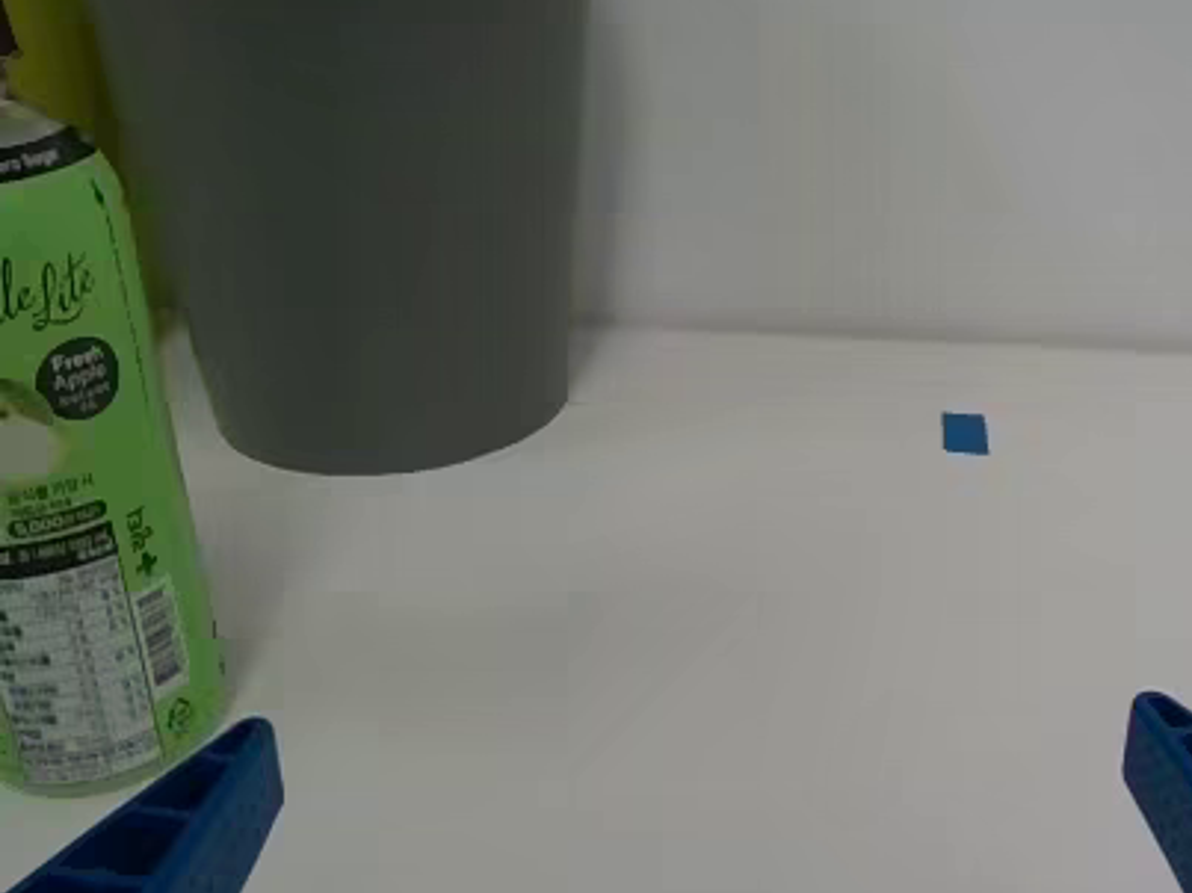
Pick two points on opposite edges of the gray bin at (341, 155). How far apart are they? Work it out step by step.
Physical size ≈ 16.7 cm
Edge pixels: (131, 164), (578, 164)
Size in the image = 578 − 131 = 447 px
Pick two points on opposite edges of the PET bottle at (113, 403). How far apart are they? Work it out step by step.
Physical size ≈ 16.1 cm
Edge pixels: (113, 167), (113, 790)
Size in the image = 790 − 167 = 623 px
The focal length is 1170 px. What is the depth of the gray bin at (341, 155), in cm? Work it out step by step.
Distance = focal length × physical size / size in the image = 1170 × 16.7 / 447 = 43.7 cm
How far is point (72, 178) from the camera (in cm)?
25.3
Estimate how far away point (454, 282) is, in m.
0.439
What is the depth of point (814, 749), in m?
0.325
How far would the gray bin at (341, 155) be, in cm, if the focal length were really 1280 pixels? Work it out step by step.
Distance = focal length × physical size / size in the image = 1280 × 16.7 / 447 = 47.8 cm
